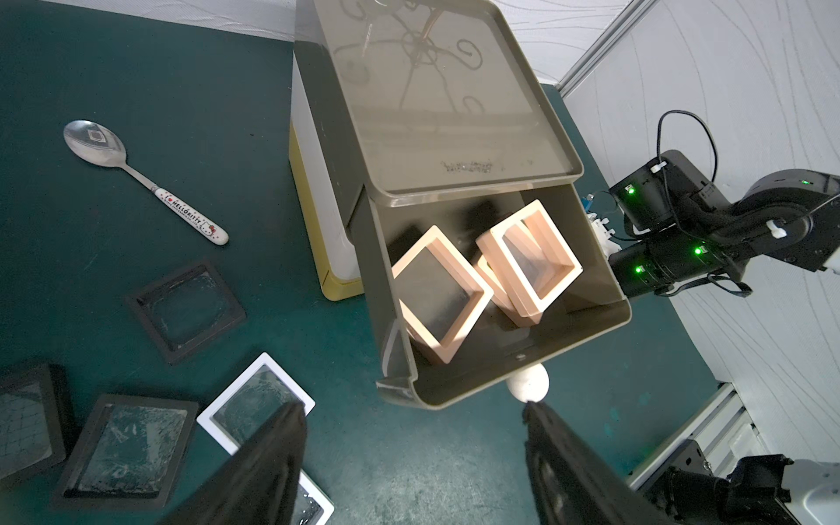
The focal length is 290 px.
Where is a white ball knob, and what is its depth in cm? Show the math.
Position in the image: (529, 381)
Edges: (511, 393), (548, 378)
Apparent size = √((548 − 511)² + (393 − 378)²) = 40 px
Physical size ≈ 2.6 cm
Distance = focal length × physical size / apparent size = 290 × 2.6 / 40 = 18.9 cm
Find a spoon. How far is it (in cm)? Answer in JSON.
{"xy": [92, 141], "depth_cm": 28.6}
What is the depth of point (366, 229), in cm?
17.5
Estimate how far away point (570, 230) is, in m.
0.26
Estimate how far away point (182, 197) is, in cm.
31.4
